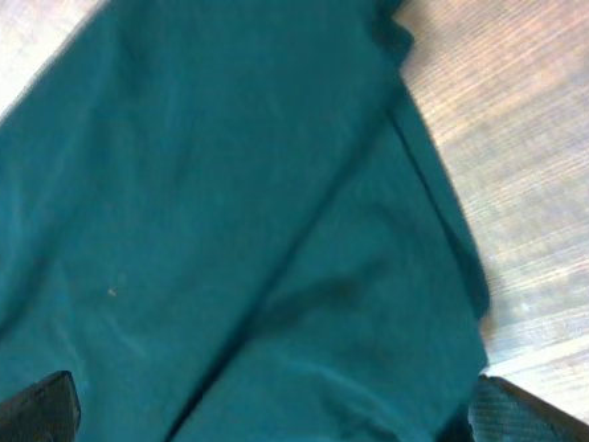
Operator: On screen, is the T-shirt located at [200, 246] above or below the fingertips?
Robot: Above.
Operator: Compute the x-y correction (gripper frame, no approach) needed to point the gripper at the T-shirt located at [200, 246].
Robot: Left by 2.4 in, then down by 2.5 in.
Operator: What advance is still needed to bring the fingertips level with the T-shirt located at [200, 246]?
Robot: 8.1 in.
